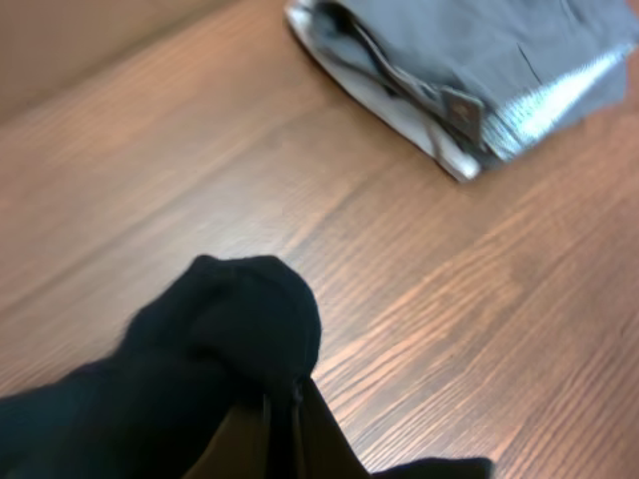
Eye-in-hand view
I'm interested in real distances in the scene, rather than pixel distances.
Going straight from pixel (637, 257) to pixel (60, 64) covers 660 millimeters.
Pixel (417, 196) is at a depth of 475 millimeters.
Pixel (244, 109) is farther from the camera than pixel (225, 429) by 393 millimeters.
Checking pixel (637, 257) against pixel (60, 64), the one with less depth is pixel (60, 64).
